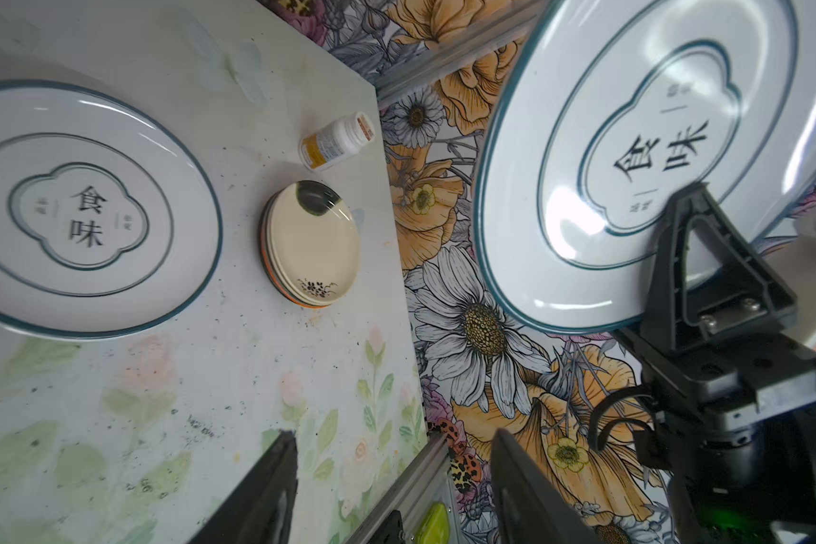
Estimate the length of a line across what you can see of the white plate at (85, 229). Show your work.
True span ≈ 17.8 cm
Edges: (85, 89), (85, 338)
Span in pixels = 338 − 89 = 249 px
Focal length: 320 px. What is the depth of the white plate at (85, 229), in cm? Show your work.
Depth = focal length × true span ÷ span in pixels = 320 × 17.8 ÷ 249 = 22.9 cm
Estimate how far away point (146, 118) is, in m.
0.28
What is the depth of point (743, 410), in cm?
15.5
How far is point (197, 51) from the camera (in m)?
0.36
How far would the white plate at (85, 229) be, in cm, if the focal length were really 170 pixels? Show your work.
Depth = focal length × true span ÷ span in pixels = 170 × 17.8 ÷ 249 = 12.2 cm
